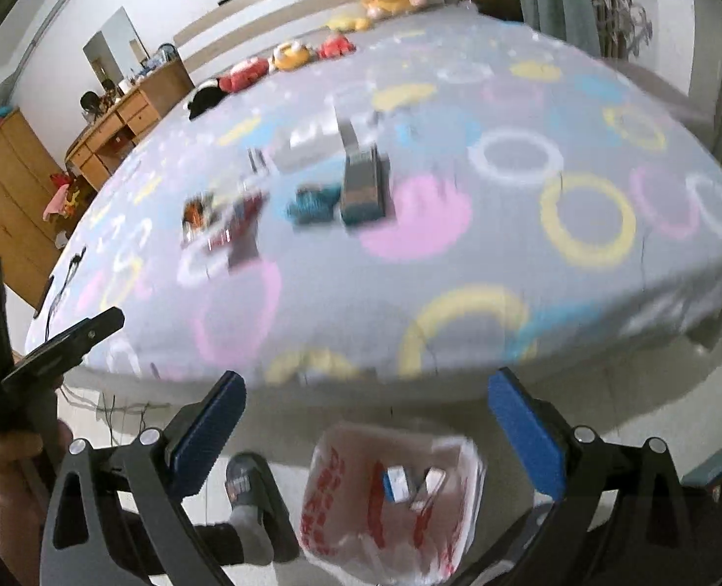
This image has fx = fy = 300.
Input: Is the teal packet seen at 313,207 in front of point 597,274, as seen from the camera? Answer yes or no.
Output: no
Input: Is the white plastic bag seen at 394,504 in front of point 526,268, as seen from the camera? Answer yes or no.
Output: no
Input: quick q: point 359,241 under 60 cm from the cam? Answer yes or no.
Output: yes
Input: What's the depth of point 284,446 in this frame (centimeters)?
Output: 63 cm
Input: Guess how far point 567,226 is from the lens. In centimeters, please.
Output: 20 cm
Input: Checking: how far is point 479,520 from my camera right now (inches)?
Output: 17 in
